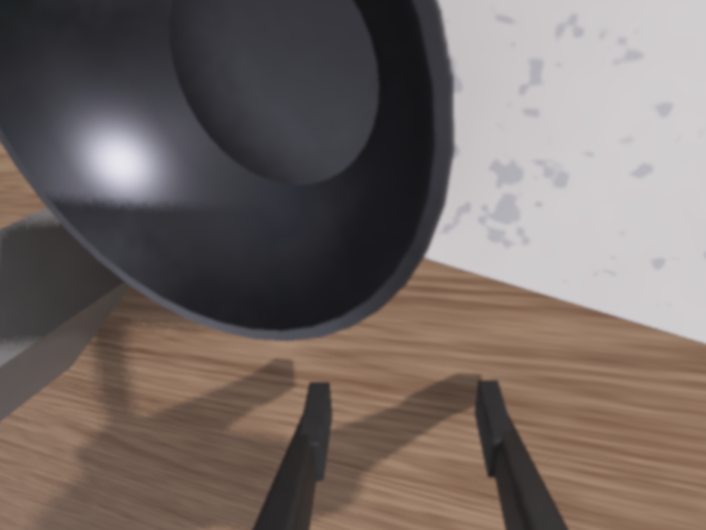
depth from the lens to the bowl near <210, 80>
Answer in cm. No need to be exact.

12 centimeters

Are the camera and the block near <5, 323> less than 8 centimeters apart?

no

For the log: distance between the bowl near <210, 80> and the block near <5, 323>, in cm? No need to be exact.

10 centimeters

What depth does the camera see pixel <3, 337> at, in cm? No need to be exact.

15 centimeters

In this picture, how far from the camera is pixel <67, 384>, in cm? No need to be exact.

27 centimeters

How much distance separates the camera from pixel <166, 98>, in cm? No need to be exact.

12 centimeters

